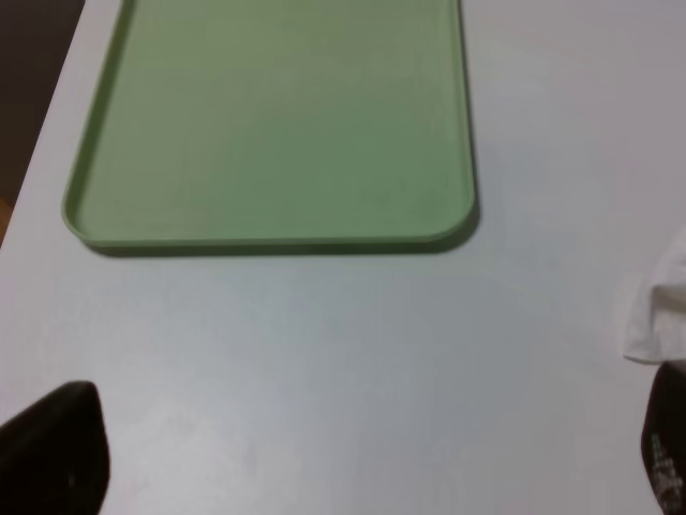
depth from camera for the spot at (442, 427)
0.326m
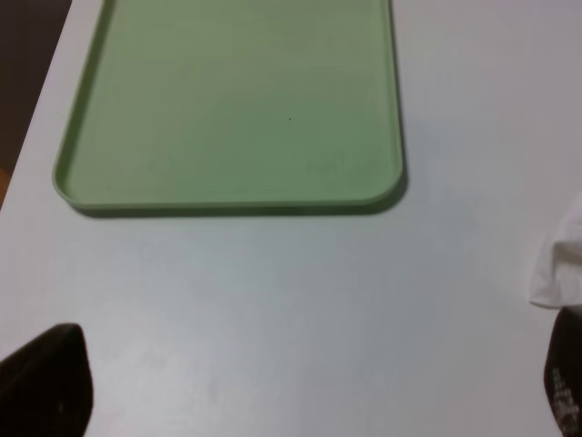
depth from camera for the spot at (198, 360)
0.332m
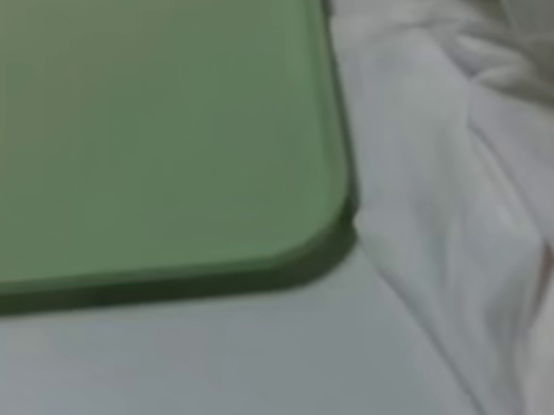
depth from camera for the spot at (467, 243)
0.375m
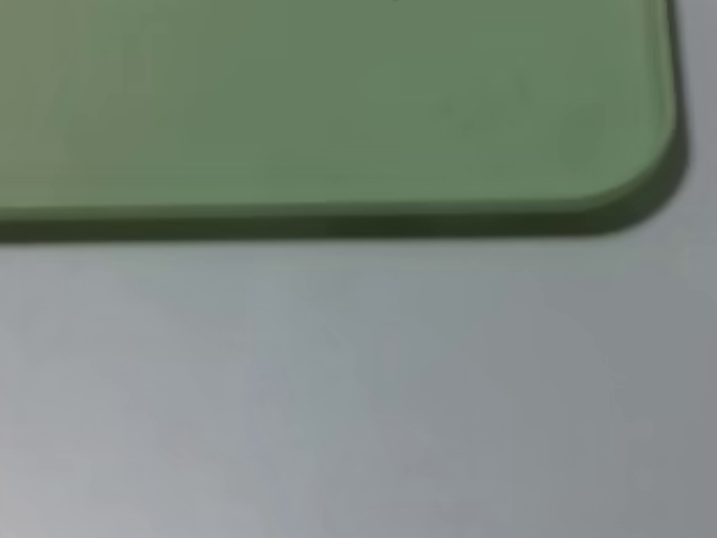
depth from camera for the spot at (216, 382)
0.361m
